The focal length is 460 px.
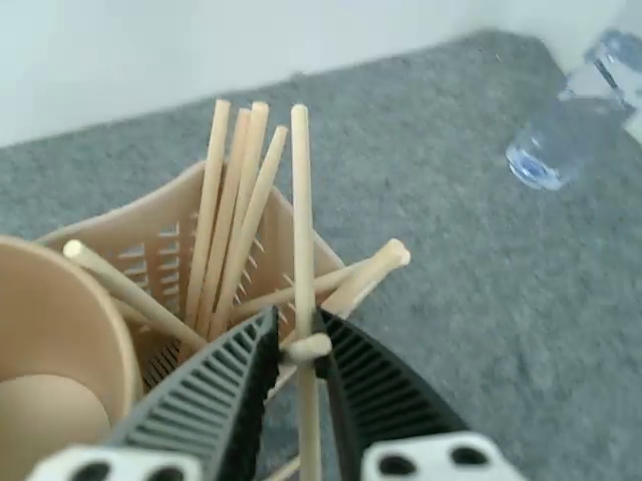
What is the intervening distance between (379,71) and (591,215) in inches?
9.52

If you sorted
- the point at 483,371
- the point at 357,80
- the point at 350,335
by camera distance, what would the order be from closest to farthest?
the point at 350,335
the point at 483,371
the point at 357,80

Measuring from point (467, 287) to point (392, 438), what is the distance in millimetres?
306

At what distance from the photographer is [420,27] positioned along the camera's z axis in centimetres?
50.0

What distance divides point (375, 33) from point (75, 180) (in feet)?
1.068

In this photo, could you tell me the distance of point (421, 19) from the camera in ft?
1.617

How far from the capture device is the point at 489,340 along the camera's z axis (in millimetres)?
349

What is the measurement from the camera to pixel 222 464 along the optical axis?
76mm

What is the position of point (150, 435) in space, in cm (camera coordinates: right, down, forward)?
(-2.8, 3.5, 8.1)

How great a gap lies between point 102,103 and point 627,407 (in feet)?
1.615

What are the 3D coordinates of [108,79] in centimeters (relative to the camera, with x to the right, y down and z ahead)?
(-16.8, -12.9, 38.1)

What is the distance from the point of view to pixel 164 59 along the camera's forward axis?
392 mm

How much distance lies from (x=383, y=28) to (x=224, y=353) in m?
0.458

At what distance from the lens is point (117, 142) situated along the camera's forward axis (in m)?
0.393

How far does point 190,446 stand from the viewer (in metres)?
0.079

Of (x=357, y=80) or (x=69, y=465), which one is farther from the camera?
(x=357, y=80)

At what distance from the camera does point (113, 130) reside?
39.6cm

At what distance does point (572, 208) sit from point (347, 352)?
398 millimetres

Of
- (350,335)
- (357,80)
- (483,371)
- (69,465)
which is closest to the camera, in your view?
(69,465)

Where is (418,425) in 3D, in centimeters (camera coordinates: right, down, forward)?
(1.9, 3.4, 8.2)

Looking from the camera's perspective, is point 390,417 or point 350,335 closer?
point 390,417

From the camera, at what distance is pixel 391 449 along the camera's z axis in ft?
0.238

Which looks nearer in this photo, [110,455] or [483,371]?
[110,455]
